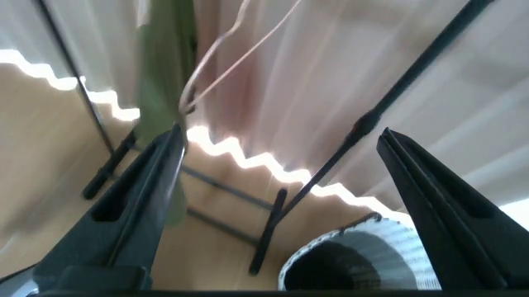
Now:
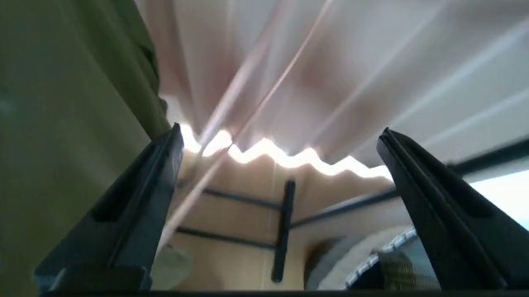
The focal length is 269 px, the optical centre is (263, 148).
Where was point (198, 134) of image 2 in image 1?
[214, 134]
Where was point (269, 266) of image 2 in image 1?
[248, 260]
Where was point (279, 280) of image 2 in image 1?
[255, 273]
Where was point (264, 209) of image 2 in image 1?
[254, 208]
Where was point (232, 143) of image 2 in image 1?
[240, 149]
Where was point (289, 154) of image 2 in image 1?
[285, 169]
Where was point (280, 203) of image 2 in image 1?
[271, 205]
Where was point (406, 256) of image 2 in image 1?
[376, 273]
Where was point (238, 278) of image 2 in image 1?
[218, 263]
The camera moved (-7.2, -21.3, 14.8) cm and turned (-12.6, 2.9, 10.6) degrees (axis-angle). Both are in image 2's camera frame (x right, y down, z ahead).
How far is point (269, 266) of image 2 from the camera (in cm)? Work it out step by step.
Match in image 1: (248, 260)
Lens distortion: small
Without the rotation = (248, 260) rotated by (12.6, -2.9, -10.6) degrees = (250, 198)
Disparity in y = 198 - 266 = -68 px
Pixels from centre = 198 - 148 = 50 px
Depth = (focal length * move down - pixels from centre * move ahead) / disparity = (269 * (-21.3) - 50 * 14.8) / (-68) = (-5729.7 - 740) / (-68) = -6469.7 / (-68) = 95.1 cm
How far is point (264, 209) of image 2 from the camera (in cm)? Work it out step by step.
Match in image 1: (254, 208)
Lens distortion: small
Without the rotation = (254, 208) rotated by (12.6, -2.9, -10.6) degrees = (246, 150)
Disparity in y = 150 - 209 = -59 px
Pixels from centre = 150 - 148 = 2 px
Depth = (focal length * move down - pixels from centre * move ahead) / disparity = (269 * (-21.3) - 2 * 14.8) / (-59) = (-5729.7 - 29.6) / (-59) = -5759.3 / (-59) = 97.6 cm
